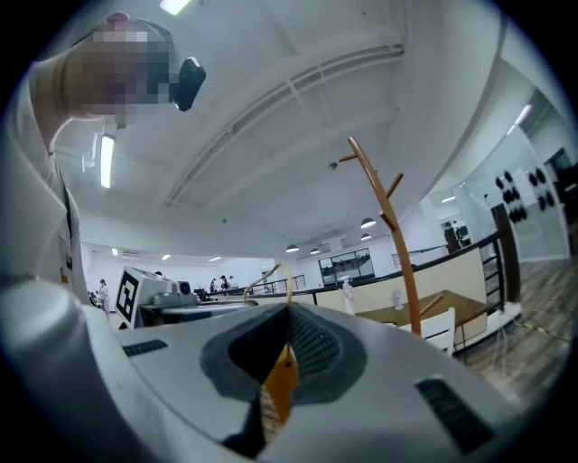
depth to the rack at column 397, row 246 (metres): 0.36
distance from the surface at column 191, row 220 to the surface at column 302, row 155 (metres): 3.48
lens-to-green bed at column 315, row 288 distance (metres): not in the image
